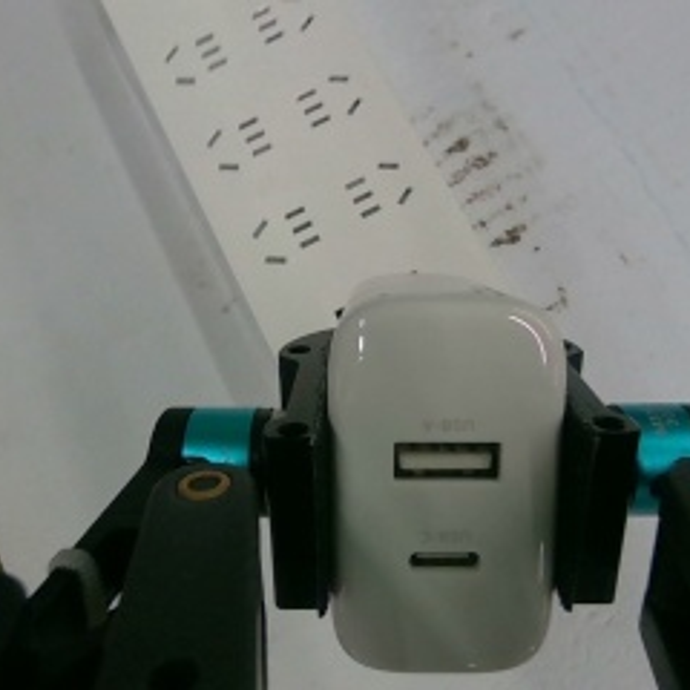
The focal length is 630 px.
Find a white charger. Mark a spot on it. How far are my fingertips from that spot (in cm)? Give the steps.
Where the fingertips would meet: at (407, 380), depth ≈ 11.2 cm
White charger: at (447, 352), depth ≈ 8.1 cm
Forward = object depth − fingertip depth = 8.1 − 11.2 = -3.1 cm
Right of the fingertips ≈ 0.3 cm
Down from the fingertips ≈ -0.6 cm
Distance = √(forward² + right² + down²) = √((-3.1)² + 0.3² + (-0.6)²) = 3.2 cm
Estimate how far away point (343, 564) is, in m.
0.086
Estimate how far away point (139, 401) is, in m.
0.249
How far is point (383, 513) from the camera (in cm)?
8.4
